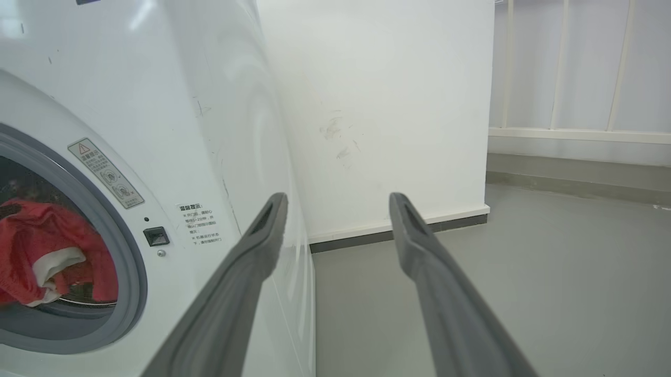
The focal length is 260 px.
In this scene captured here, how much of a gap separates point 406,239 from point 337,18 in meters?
0.832

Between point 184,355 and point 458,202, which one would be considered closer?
point 184,355

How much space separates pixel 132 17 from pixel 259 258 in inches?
9.54

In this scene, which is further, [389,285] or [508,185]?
[508,185]

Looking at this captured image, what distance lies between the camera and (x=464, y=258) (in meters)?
0.862

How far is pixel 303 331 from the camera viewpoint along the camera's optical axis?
1.696ft

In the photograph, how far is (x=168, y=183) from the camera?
25.2 centimetres

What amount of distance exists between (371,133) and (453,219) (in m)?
0.468

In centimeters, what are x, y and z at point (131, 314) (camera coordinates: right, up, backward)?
(-27.1, -17.5, -33.3)

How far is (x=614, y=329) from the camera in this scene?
1.842ft

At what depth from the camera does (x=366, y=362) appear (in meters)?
0.600

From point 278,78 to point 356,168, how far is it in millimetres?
390

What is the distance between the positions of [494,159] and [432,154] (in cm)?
75.3

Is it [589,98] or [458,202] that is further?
[589,98]

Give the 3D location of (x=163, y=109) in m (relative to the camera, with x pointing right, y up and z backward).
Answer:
(-0.151, 0.066, -0.227)

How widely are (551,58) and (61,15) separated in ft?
5.250

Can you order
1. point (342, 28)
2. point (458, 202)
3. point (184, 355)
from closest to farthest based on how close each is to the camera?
point (184, 355) < point (342, 28) < point (458, 202)

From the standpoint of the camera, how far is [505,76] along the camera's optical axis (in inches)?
50.28

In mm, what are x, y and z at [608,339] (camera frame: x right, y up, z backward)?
(622, -356, -542)

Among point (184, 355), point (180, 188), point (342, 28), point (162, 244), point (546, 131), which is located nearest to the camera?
point (184, 355)

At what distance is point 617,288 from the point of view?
653 mm

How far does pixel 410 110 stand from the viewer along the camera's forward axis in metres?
0.855

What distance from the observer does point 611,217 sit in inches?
35.90
